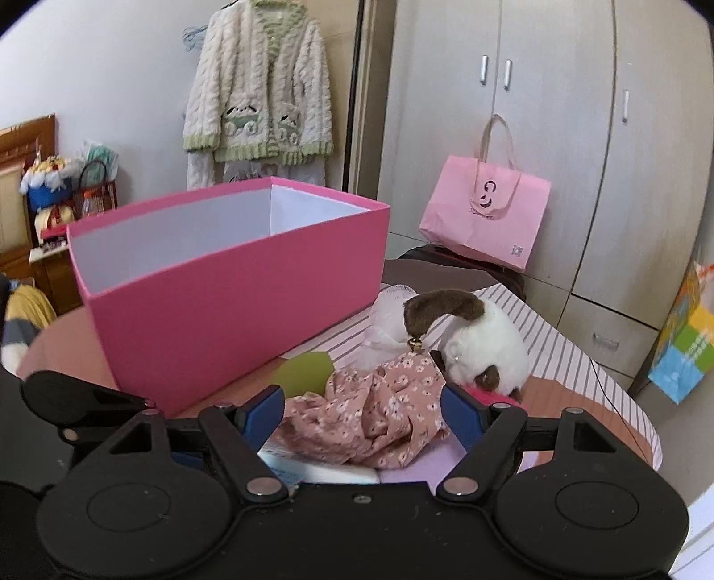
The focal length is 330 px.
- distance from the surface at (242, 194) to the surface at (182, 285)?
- Close to 0.264 m.
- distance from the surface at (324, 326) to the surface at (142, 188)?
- Close to 1.501 m.
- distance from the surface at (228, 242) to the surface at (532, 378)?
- Close to 0.398 m.
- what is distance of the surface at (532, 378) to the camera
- Depth: 0.287 m.
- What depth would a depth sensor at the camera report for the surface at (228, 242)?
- 0.414 m from the camera.
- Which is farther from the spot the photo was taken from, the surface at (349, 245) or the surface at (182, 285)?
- The surface at (349, 245) is the more distant one.
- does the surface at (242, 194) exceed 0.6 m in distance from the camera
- no
